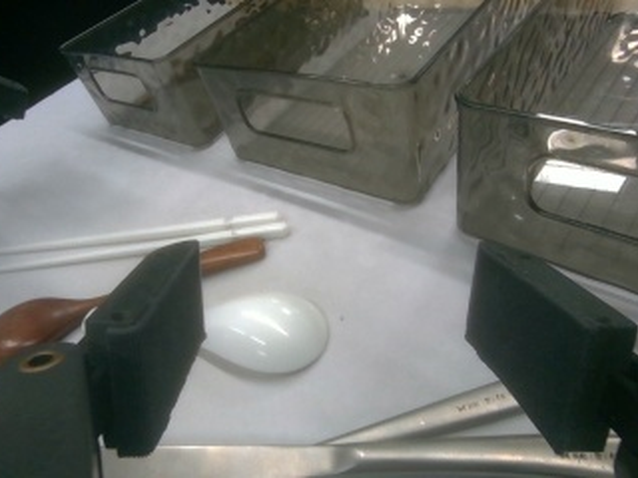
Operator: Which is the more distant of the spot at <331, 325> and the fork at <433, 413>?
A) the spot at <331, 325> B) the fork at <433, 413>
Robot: A
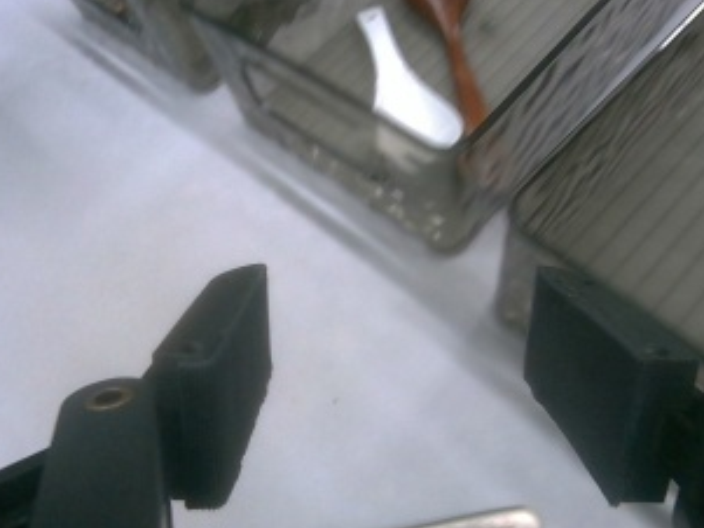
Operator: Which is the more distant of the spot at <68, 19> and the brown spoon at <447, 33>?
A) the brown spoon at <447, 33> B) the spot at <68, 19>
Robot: B
